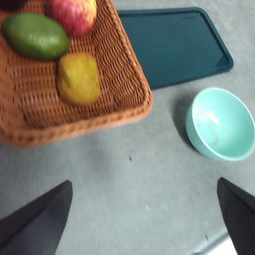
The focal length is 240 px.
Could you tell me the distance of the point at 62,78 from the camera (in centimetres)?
31.3

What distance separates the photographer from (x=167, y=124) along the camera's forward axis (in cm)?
40.2

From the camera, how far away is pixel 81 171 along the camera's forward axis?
32.9 cm

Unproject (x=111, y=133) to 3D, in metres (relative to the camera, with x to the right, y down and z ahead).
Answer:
(-0.024, 0.008, 0.363)

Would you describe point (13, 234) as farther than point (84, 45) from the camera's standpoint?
No

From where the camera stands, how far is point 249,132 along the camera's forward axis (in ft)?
1.29

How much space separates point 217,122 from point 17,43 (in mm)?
338

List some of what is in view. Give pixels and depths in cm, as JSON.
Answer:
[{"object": "yellowish fruit", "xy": [79, 77], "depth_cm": 31.2}, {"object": "basket", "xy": [131, 100], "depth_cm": 34.7}]

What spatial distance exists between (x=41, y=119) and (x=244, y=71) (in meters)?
0.43

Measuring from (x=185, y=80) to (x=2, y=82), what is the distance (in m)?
0.29

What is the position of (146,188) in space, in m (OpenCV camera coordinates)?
(0.027, 0.089, 0.348)

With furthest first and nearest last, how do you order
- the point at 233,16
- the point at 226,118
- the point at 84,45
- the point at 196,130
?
the point at 233,16
the point at 226,118
the point at 84,45
the point at 196,130

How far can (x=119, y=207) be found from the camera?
0.33 m

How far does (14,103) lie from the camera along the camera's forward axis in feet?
1.04

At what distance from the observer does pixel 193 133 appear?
0.36m

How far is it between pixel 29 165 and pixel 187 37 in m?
0.38

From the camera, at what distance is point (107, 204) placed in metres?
0.32

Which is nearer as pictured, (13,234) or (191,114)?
(13,234)
